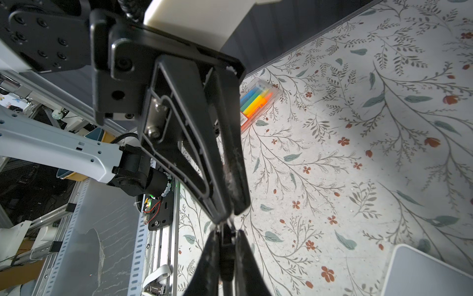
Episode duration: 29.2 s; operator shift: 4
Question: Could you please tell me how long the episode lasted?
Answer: The episode lasted 29.2 s.

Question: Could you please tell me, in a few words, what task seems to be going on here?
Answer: Possibly gripping a thin dark object

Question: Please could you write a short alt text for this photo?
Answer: A black robotic gripper above a flower-patterned surface, with a white robot arm at the left.

Question: Work out how far the spot @ <227, 256> is from the camera's viewpoint. In mm, please.
Answer: 81

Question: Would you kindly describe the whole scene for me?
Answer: A black gripper reaches in from the top left, with its fingers close to a dark, slender object near the bottom of the view. Below it is a pale surface with a floral pattern of leafy vines and small reddish flowers, with a rainbow-coloured item and part of a white object resting on it. On the left there is a white and black robot arm among metal framing and other clutter.

